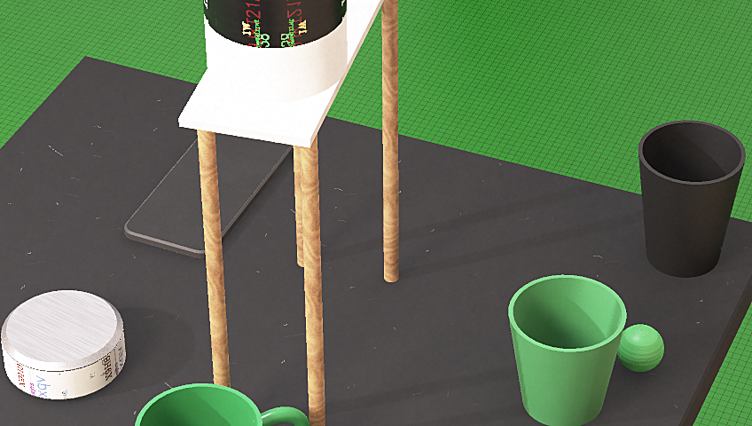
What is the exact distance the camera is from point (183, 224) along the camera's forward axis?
1836 mm

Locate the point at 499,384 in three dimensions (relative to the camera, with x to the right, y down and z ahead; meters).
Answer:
(0.086, 0.120, 1.706)

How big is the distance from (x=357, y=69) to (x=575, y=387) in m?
1.85

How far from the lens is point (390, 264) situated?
1783 millimetres

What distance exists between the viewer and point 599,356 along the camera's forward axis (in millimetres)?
1624

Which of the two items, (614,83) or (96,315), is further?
(614,83)

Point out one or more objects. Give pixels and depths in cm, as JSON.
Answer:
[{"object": "ball", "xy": [640, 348], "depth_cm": 169.4}, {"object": "phone", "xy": [182, 200], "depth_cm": 186.0}]

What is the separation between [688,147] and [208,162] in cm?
43.1

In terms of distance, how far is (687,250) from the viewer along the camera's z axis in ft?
5.82

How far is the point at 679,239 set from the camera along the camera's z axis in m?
1.77

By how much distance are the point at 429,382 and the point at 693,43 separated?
187.4cm

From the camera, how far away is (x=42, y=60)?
348.1cm

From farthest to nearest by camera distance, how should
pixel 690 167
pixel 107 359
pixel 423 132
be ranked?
pixel 423 132
pixel 690 167
pixel 107 359

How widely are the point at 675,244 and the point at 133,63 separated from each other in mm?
1806

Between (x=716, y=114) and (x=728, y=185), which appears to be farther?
(x=716, y=114)

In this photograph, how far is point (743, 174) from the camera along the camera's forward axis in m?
3.26

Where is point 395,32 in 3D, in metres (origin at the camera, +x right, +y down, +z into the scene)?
(0.013, -0.122, 1.659)

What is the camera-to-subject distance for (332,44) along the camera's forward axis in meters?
1.49
